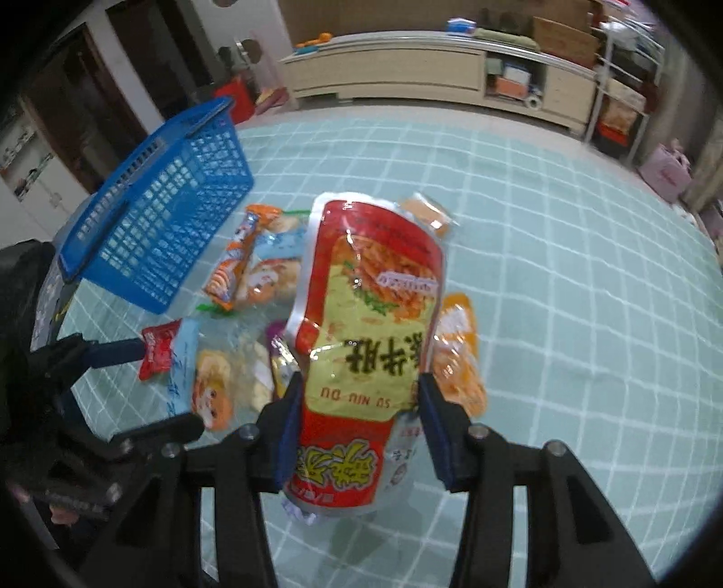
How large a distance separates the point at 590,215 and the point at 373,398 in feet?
1.011

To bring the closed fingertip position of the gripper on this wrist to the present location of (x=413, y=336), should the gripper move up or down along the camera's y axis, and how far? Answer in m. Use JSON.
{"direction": "up", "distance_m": 0.025}

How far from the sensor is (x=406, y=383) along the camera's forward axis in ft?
0.325

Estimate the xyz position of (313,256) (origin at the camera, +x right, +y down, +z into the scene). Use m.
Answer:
(-0.020, -0.020, 0.108)

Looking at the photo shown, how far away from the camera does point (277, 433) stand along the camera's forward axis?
7.3 centimetres

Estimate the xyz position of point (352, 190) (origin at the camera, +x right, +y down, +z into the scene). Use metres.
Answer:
(-0.012, -0.125, 0.279)

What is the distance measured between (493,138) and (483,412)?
0.334 m

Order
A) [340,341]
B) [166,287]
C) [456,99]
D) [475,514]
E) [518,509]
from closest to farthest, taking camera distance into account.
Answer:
[475,514]
[340,341]
[518,509]
[166,287]
[456,99]

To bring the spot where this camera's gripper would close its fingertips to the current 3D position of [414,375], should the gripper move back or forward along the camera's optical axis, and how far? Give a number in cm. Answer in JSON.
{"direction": "back", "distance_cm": 2.8}

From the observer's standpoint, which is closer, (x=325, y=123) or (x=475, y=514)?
(x=475, y=514)

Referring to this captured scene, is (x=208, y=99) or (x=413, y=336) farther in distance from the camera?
(x=208, y=99)

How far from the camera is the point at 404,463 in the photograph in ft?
0.332

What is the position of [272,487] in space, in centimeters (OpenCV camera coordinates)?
(-2.4, 4.7, 5.9)

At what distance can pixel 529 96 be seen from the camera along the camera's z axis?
2.899 ft

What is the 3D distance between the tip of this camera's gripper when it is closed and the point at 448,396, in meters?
0.065

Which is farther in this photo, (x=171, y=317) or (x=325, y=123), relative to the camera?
(x=325, y=123)

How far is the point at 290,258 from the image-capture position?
0.660 feet

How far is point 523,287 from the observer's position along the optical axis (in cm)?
19.7

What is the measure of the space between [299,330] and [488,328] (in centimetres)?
14.6

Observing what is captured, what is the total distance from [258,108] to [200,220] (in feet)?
6.217

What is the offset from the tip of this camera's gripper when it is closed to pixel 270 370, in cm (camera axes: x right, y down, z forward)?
(-6.8, 0.9, 5.8)

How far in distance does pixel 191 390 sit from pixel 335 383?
127 millimetres

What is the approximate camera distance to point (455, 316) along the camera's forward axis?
0.631 feet

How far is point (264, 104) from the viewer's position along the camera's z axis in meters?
1.496

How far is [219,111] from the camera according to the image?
0.663ft

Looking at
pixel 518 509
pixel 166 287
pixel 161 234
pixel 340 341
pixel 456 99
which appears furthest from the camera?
pixel 456 99

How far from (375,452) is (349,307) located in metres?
0.055
